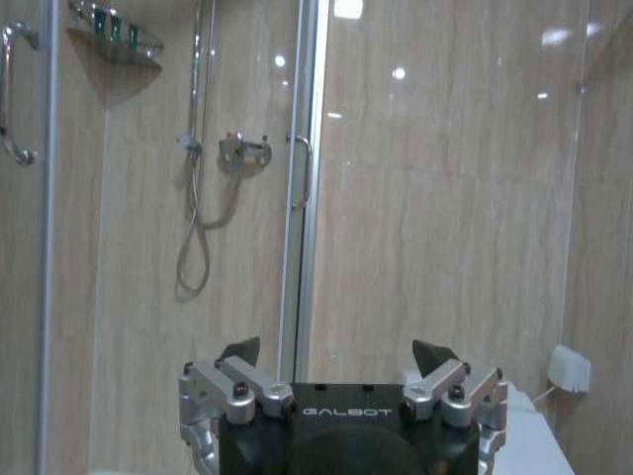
(1) Find the distance between the spot at pixel x=310, y=213 and the camera.
Solution: 1.29m
(2) Let me know the depth of the spot at pixel x=207, y=125.
Solution: 1.34m
(3) Find which of the spot at pixel x=395, y=45 and the spot at pixel x=10, y=143 lies farther from the camera.
Solution: the spot at pixel x=395, y=45
(4) what is distance between the spot at pixel x=395, y=45 and the spot at pixel x=207, y=125
Solution: 0.83m
